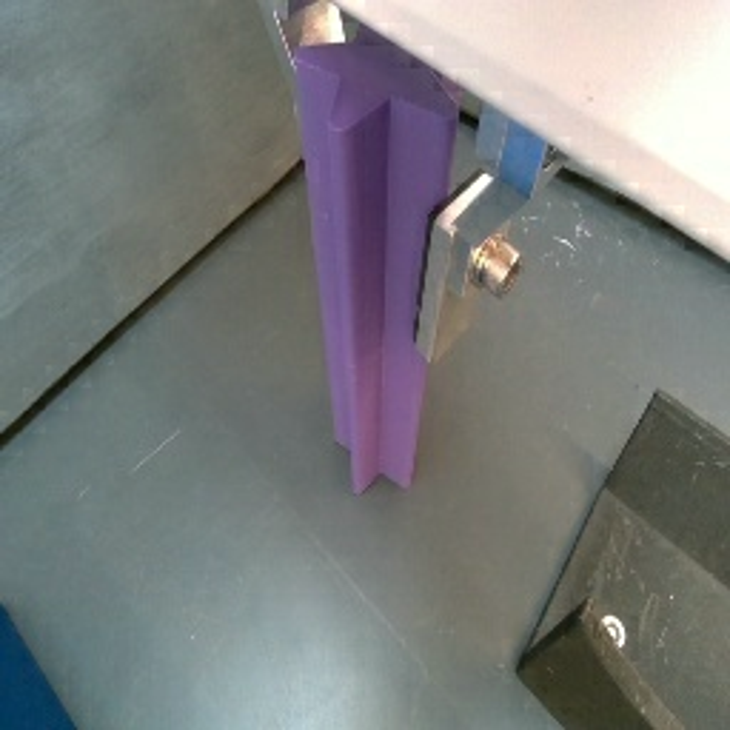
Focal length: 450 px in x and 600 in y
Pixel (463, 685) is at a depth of 0.18 metres.
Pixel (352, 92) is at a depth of 0.11 metres.
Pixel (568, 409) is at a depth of 0.23 metres.
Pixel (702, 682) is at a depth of 0.17 metres.
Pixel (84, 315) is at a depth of 0.26 metres.
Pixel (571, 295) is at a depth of 0.26 metres.
